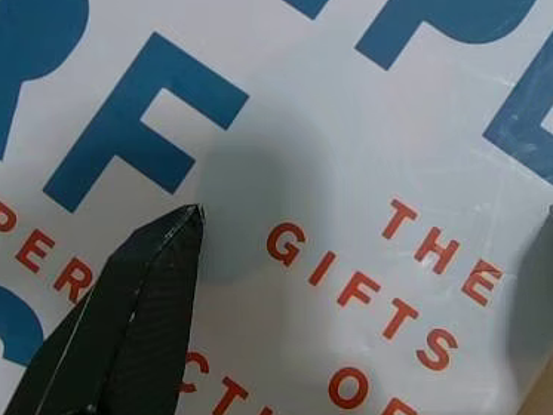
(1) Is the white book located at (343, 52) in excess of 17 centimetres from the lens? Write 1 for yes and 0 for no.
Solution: 0
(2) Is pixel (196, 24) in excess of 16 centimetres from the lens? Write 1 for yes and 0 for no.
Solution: 0
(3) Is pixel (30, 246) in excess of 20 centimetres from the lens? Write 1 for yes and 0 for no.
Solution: 0
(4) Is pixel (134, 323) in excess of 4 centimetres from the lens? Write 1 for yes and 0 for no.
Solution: 1
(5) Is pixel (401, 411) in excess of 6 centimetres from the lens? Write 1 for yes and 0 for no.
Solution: 1
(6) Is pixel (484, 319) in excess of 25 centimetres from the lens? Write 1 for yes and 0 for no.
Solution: 0
